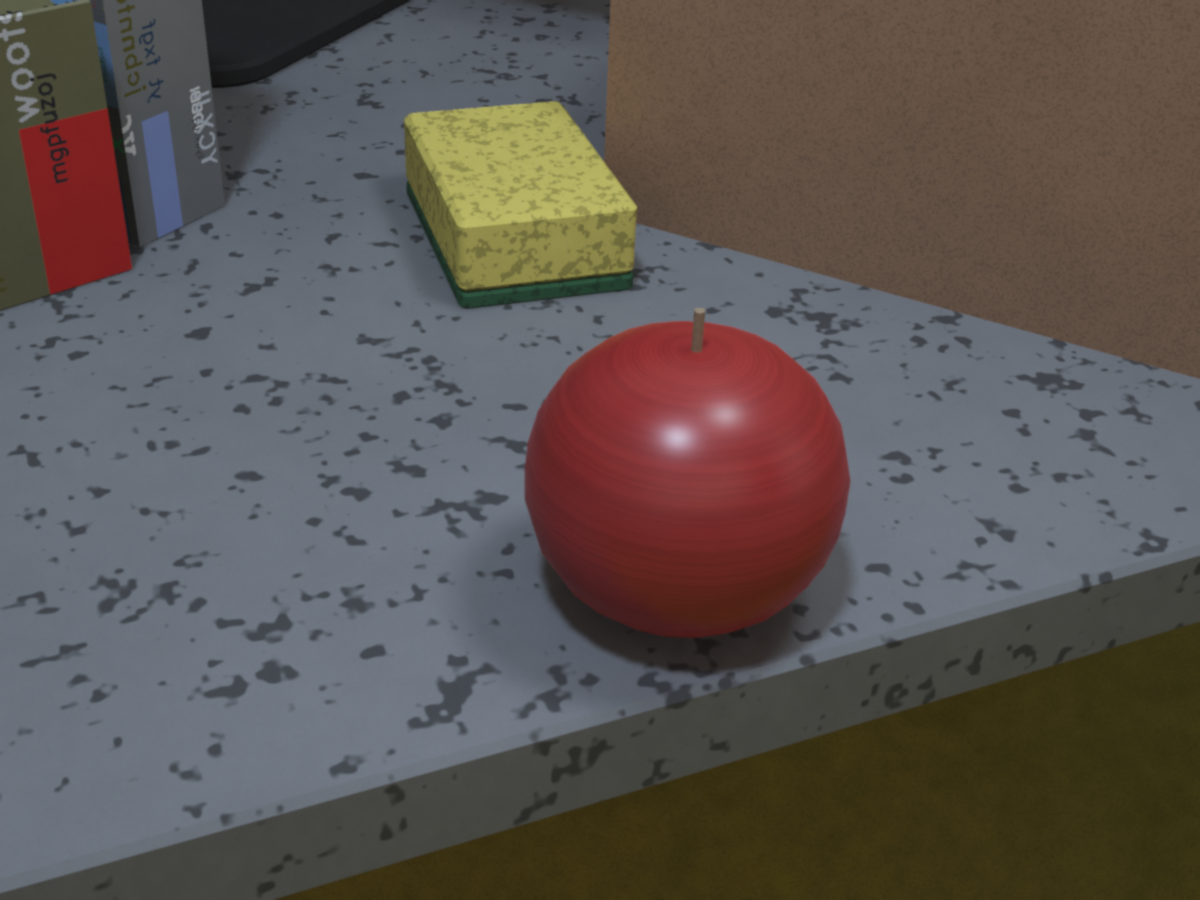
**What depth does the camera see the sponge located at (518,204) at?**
19.6 inches

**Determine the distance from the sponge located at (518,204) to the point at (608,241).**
1.3 inches

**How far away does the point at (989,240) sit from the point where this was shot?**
19.6 inches

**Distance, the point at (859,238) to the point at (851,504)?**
5.2 inches

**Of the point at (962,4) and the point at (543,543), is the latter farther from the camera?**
nope

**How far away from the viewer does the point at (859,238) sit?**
20.5 inches

